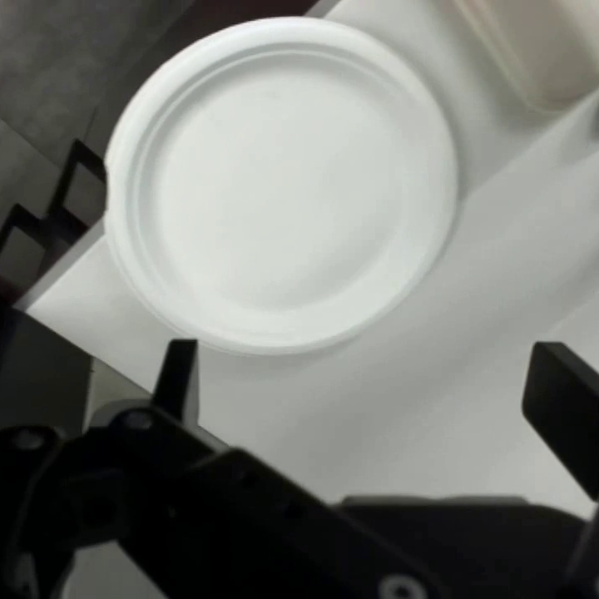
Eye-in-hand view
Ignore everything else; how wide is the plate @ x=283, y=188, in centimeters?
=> about 21.1 cm
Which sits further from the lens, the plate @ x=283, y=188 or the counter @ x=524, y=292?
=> the counter
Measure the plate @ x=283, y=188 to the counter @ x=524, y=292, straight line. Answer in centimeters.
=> about 21.2 cm
